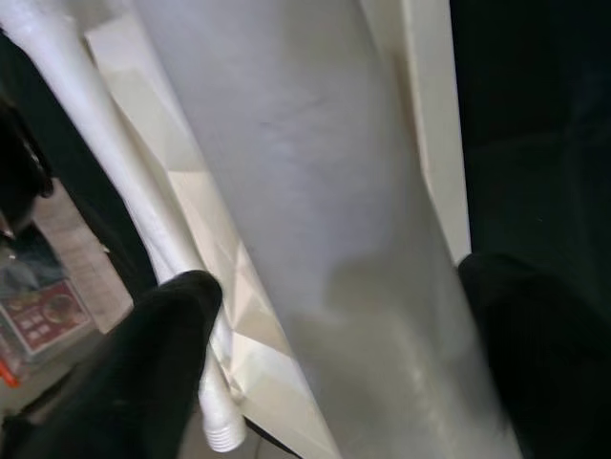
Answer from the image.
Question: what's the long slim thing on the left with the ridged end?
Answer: It looks like a white pipe or tube with a ridged, thread-like end.

Question: Report the depth value at the tube near x=325, y=210. Use a full sentence.
Answer: The estimated depth of the tube near x=325, y=210 from the camera is 6.5 cm.

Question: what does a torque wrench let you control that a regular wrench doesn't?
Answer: How tightly a fastener is turned

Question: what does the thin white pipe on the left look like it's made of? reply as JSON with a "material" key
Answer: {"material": "plastic"}

Question: So how far is the spot at pixel x=456, y=401 from the tube near x=325, y=210? Use a full sentence.
Answer: The real-world distance between the spot at pixel x=456, y=401 and the tube near x=325, y=210 is approximately 4.3 cm.

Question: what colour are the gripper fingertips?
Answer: The gripper fingertips are black.

